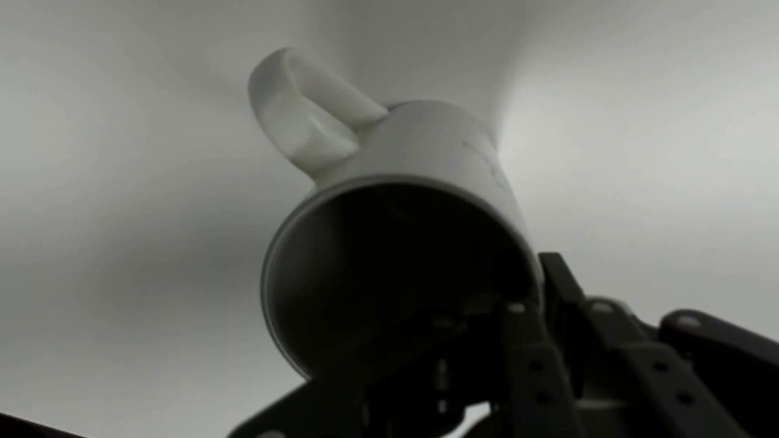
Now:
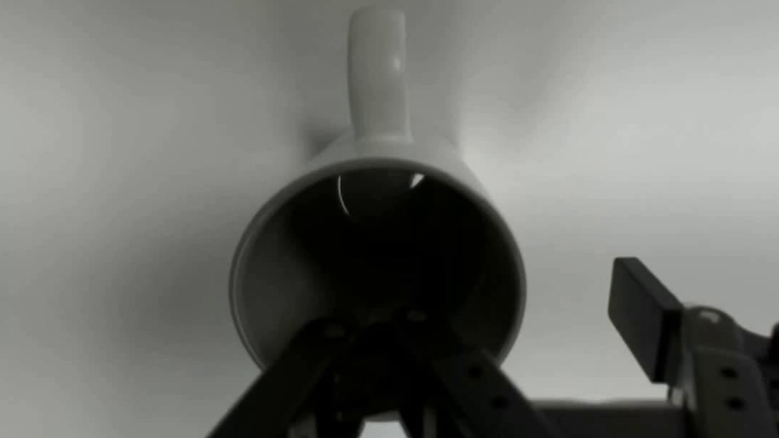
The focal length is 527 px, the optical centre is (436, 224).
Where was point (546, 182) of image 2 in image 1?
[544, 244]
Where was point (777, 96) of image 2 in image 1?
[772, 221]
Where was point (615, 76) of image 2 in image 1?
[632, 174]
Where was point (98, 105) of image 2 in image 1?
[147, 95]
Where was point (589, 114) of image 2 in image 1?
[599, 199]
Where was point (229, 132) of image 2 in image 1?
[266, 144]
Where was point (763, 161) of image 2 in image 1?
[742, 269]
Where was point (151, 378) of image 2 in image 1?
[161, 319]
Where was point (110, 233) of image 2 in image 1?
[143, 202]
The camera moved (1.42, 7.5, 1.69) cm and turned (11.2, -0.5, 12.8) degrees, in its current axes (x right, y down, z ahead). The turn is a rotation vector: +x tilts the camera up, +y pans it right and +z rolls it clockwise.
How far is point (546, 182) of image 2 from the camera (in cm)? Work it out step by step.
In image 1: (544, 244)
Lens distortion: small
Without the rotation = (544, 244) rotated by (-11.2, 0.5, -12.8) degrees = (565, 323)
Parallax in y = 323 − 182 = 141 px
Pixels from centre = 323 − 224 = 99 px
Depth = (focal length × move down − pixels from centre × move ahead) / parallax = (527 × 7.5 − 99 × 1.69) / 141 = (3952.5 − 167.31) / 141 = 3785.19 / 141 = 26.8 cm
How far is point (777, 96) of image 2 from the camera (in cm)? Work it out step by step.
In image 1: (772, 221)
Lens distortion: small
Without the rotation = (772, 221) rotated by (-11.2, 0.5, -12.8) degrees = (782, 248)
Parallax in y = 248 − 96 = 152 px
Pixels from centre = 248 − 224 = 24 px
Depth = (focal length × move down − pixels from centre × move ahead) / parallax = (527 × 7.5 − 24 × 1.69) / 152 = (3952.5 − 40.56) / 152 = 3911.94 / 152 = 25.7 cm
